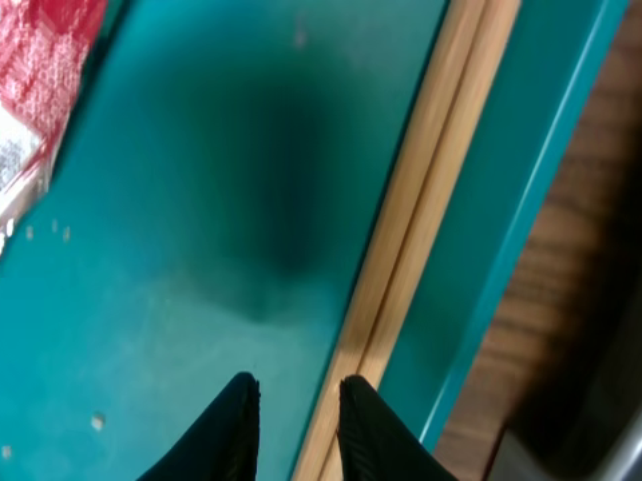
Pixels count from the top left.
From where the picture was taken, the point at 555,186 is about 107mm away.
From where the picture was taken, the point at 404,199 is about 102mm away.
From where the picture was taken, the point at 430,198 is about 102mm away.
From where the picture was taken, the point at 10,429 is about 117mm away.
From where the picture was taken, the point at 232,291 is about 109mm away.
